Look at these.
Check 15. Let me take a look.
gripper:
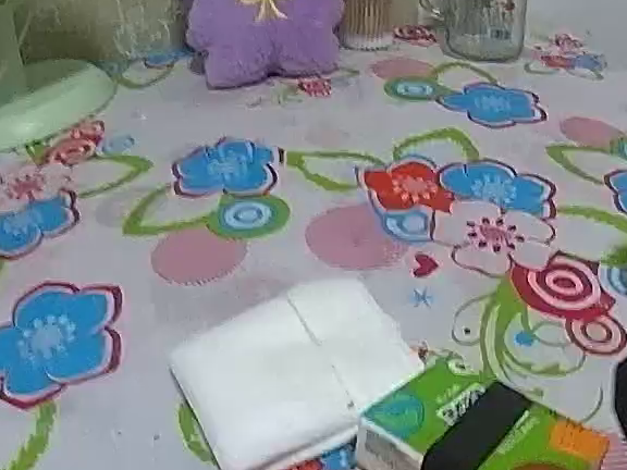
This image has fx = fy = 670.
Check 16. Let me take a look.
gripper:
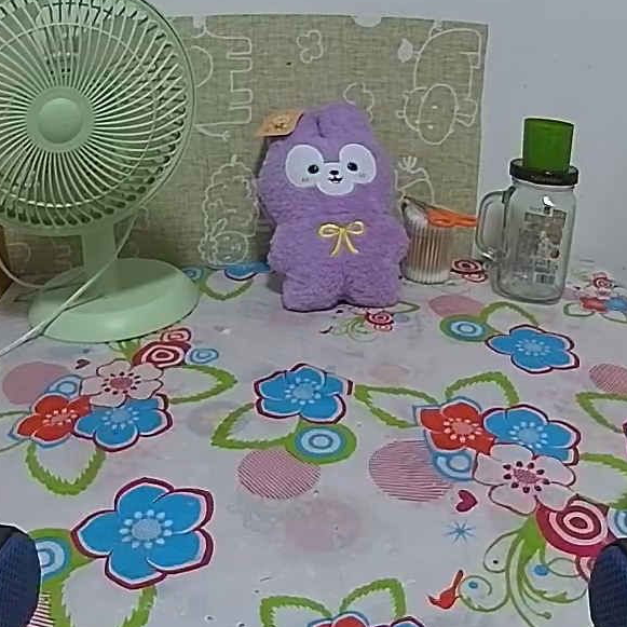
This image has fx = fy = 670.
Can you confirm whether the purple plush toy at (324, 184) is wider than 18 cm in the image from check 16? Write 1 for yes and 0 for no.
0

